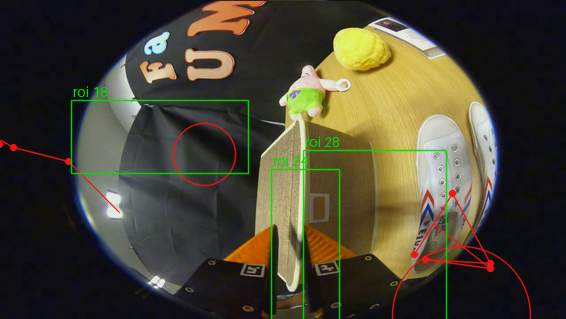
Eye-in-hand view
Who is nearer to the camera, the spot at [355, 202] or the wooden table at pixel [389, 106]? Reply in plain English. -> The spot at [355, 202] is closer to the camera.
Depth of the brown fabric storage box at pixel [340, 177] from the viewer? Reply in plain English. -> Around 180 millimetres.
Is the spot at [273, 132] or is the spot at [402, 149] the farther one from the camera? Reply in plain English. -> The spot at [273, 132], I'd say.
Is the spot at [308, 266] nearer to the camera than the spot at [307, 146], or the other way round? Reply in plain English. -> The spot at [308, 266] sits closer.
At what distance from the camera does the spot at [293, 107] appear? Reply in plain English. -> 447 millimetres.
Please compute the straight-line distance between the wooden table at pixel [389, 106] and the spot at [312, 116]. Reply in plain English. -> Around 240 millimetres.
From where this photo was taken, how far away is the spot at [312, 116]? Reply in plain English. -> Somewhere near 420 millimetres.
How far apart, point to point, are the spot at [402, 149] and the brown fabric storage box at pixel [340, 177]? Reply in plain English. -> 154 millimetres or so.
